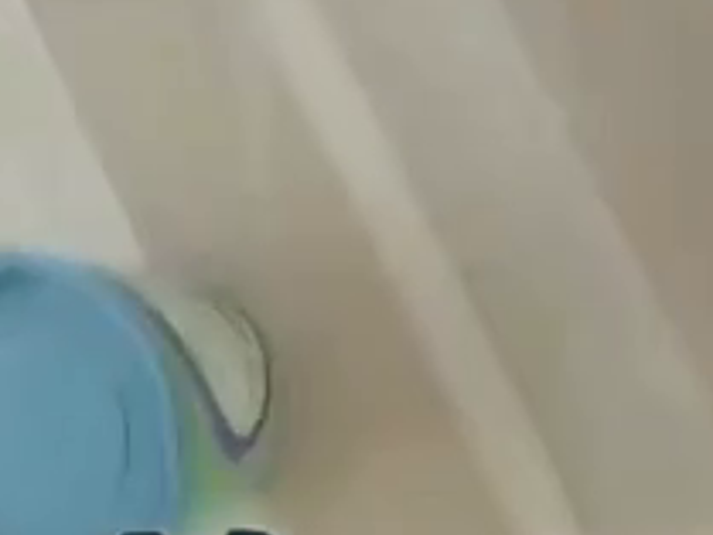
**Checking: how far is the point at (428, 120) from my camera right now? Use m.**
I'd estimate 0.248 m.

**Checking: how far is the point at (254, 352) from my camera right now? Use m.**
I'd estimate 0.236 m.

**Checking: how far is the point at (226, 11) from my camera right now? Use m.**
I'd estimate 0.254 m.

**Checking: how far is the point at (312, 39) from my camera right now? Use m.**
I'd estimate 0.252 m.

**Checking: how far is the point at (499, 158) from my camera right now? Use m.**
I'd estimate 0.246 m.

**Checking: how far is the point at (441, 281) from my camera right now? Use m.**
I'd estimate 0.246 m.

